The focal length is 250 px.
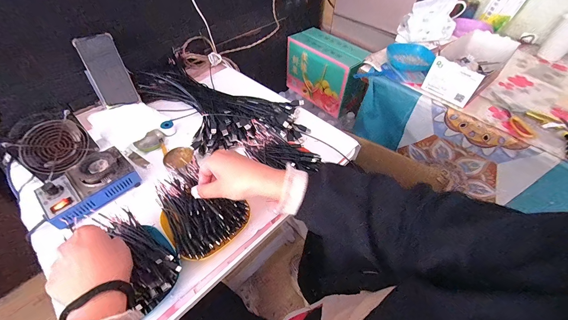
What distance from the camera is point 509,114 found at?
2.110 feet

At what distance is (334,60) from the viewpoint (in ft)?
3.070

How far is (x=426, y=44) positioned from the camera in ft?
2.682

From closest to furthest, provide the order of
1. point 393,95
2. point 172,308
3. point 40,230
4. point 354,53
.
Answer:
point 172,308, point 40,230, point 393,95, point 354,53

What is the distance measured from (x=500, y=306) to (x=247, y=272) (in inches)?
31.58

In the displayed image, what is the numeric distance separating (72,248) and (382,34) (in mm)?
1023

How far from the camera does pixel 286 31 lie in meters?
1.039

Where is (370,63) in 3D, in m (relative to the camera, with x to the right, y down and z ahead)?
(0.262, -0.291, 0.772)

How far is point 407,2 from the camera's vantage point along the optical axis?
0.789m

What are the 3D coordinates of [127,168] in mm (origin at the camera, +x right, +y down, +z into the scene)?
(-303, 17, 492)

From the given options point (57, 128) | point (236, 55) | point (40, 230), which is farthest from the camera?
point (236, 55)

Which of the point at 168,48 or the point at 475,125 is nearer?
the point at 475,125

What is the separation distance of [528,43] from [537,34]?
0.153 feet

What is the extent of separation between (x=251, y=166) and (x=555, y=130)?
2.446 ft

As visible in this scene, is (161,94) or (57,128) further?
(161,94)

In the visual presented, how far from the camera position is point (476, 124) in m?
0.634

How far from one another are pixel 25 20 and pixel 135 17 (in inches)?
8.59

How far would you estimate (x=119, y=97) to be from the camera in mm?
639

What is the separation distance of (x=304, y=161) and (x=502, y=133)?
504mm

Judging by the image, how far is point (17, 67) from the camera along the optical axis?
0.540 meters

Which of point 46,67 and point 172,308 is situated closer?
point 172,308

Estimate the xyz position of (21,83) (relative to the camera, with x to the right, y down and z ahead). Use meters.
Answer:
(-0.566, -0.165, 0.548)

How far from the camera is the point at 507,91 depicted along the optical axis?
72.0 centimetres
